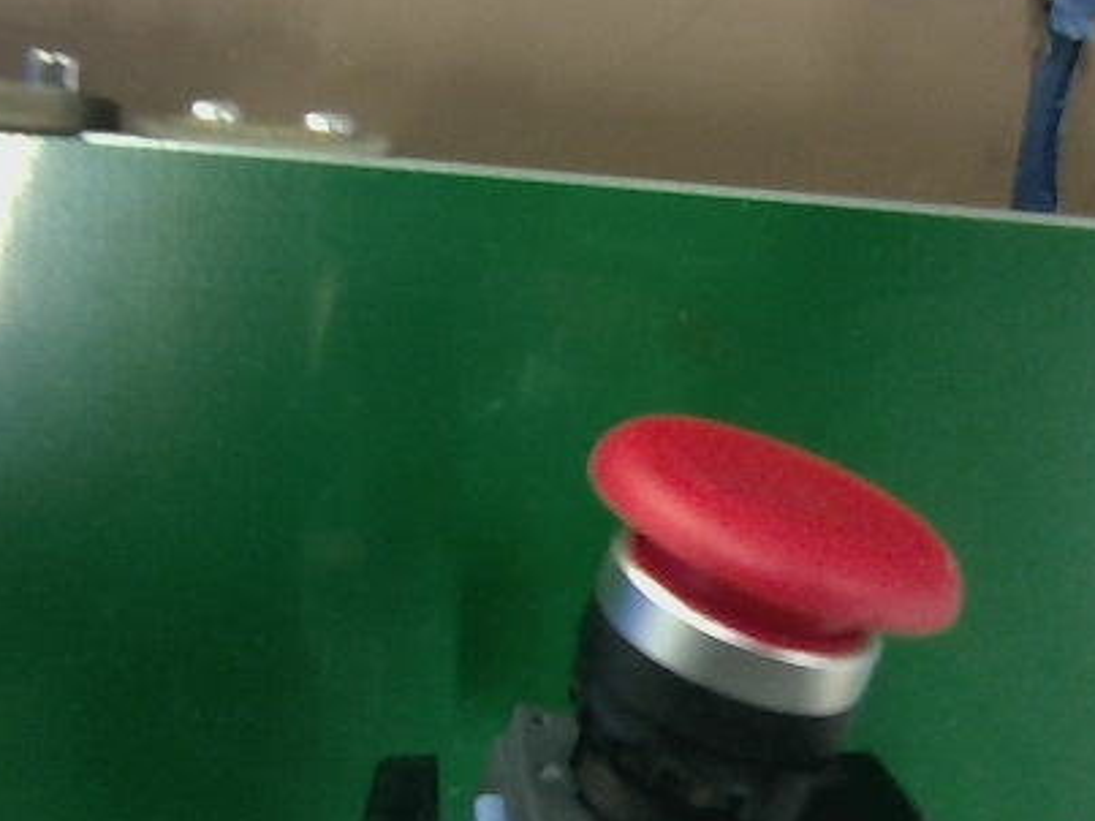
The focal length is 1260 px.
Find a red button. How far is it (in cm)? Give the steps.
Pixel: (778, 545)
Opposite edges: (594, 451), (946, 627)
Apparent span = √((946 − 594)² + (627 − 451)²) = 394 px
True span ≈ 4.6 cm
Distance = focal length × true span ÷ apparent span = 1260 × 4.6 ÷ 394 = 14.7 cm
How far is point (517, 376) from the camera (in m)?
0.183
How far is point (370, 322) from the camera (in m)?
0.180
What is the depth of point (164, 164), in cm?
17.4
